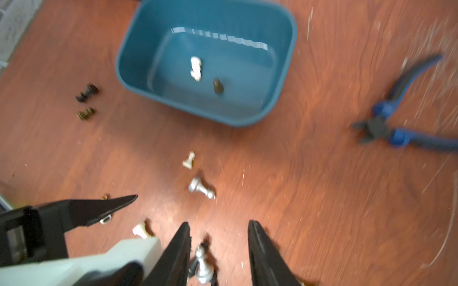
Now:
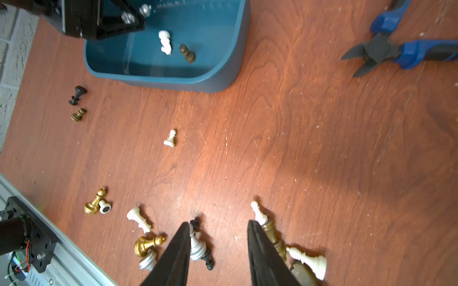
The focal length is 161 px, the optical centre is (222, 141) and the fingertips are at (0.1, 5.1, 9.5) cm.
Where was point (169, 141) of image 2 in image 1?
[187, 162]
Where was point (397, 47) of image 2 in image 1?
[390, 130]
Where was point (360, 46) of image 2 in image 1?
[364, 122]
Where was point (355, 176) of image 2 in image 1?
[348, 223]
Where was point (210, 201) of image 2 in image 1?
[221, 226]
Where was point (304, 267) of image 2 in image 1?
out of view
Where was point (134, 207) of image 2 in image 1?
[139, 221]
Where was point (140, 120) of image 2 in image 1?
[157, 134]
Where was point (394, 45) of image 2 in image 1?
[388, 128]
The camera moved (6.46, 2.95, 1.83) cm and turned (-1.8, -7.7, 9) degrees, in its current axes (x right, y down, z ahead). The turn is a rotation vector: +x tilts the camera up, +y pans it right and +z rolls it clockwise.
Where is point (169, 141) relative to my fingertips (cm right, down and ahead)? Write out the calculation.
Match in image 1: (187, 162)
Lens distortion: small
With the camera's turn undone = (187, 162) rotated by (1.8, 7.7, -9) degrees = (212, 160)
Disparity in x = 212 - 169 = 43 px
Pixels from centre = 212 - 222 = -10 px
Depth = (focal length * move right - pixels from centre * move ahead) / disparity = (161 * 6.46 - (-10) * 1.83) / 43 = (1040.06 - (-18.3)) / 43 = 1058.36 / 43 = 24.6 cm
Right of the camera ≈ -8.0 cm
Down from the camera ≈ 0.1 cm
Offset = (right, down, depth) - fingertips = (-8.0, 0.1, 24.6) - (0.1, 5.1, 9.5) = (-8.1, -5.0, 15.1) cm
Between the fingers? no
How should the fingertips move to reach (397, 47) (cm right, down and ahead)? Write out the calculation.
Match in image 1: (390, 130)
Lens distortion: small, but non-square pixels can throw off triangulation
Depth by eye ≈ 15.0 cm
Right of the camera ≈ 16.4 cm
Down from the camera ≈ -8.2 cm
Offset = (right, down, depth) - fingertips = (16.4, -8.2, 15.0) - (0.1, 5.1, 9.5) = (16.3, -13.3, 5.5) cm
Between the fingers? no
